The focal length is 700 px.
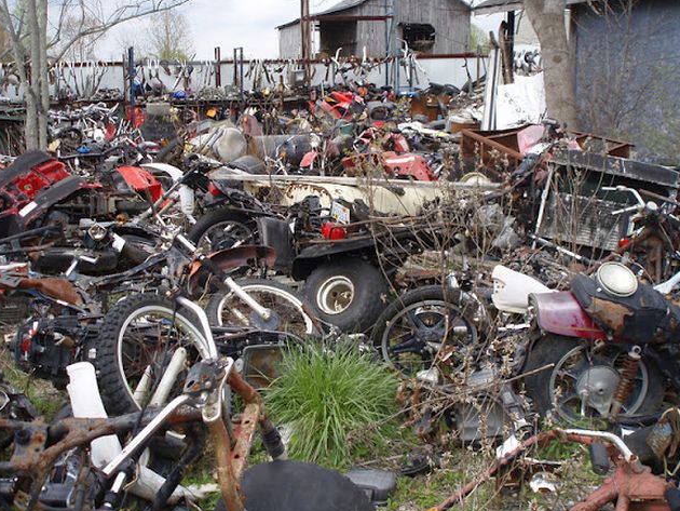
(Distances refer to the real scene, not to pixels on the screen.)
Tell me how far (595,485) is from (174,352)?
2613mm

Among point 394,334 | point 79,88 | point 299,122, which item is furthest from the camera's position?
point 79,88

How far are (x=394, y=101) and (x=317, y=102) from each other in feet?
8.44

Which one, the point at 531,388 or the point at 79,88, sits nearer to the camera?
the point at 531,388

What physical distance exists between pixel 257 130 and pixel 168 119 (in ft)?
7.13

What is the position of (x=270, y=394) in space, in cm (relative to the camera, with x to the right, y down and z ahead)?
(-46, 93, 472)

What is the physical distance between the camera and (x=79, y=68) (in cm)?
2045

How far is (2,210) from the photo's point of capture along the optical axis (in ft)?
24.7

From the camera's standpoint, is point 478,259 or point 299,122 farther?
point 299,122

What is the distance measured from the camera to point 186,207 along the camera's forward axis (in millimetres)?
8168

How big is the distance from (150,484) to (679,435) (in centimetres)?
262

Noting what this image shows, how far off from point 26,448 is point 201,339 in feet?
5.50

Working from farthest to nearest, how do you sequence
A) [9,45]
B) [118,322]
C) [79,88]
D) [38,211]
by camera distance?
[79,88] > [9,45] > [38,211] > [118,322]

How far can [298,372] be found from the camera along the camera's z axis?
469 cm

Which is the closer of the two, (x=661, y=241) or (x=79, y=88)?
(x=661, y=241)

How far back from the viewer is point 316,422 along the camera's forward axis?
451 cm

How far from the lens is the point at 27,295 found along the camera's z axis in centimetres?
497

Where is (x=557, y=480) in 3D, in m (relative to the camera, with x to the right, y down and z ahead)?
(1.03, 1.07, 3.34)

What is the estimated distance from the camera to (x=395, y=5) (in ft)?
114

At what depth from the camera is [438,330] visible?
519 cm

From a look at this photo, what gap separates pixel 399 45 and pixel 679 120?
23.2 meters

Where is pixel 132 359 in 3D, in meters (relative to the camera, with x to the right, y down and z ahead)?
(-1.31, 0.65, 4.47)

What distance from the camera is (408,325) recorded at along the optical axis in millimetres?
5285
